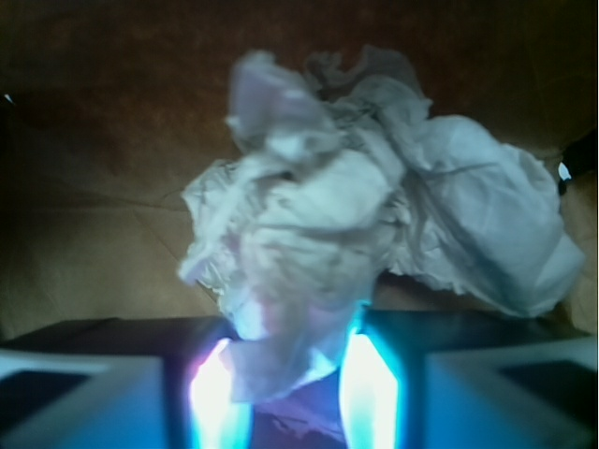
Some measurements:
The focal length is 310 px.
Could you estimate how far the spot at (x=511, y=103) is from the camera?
2.4 in
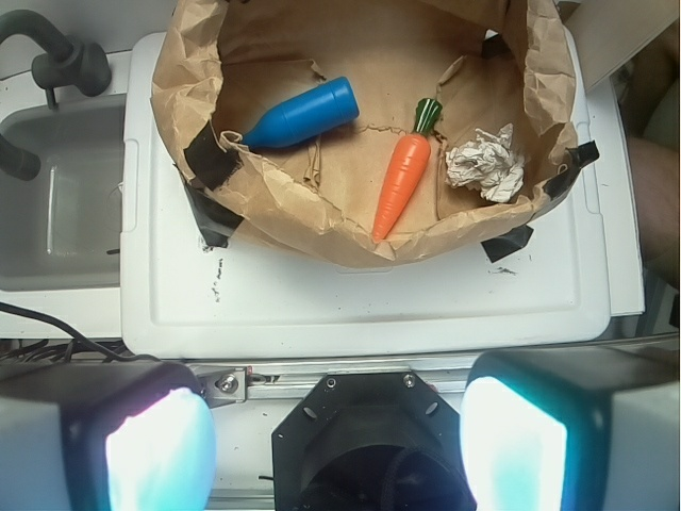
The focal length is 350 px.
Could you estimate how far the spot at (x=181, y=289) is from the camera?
11.4 in
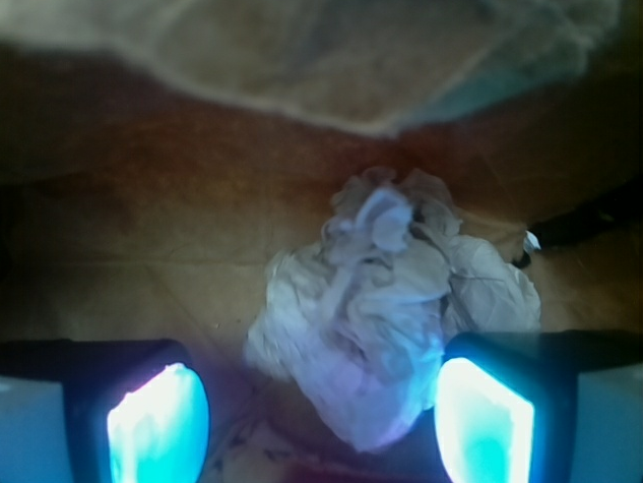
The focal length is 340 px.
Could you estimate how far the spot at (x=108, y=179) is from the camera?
3.4 in
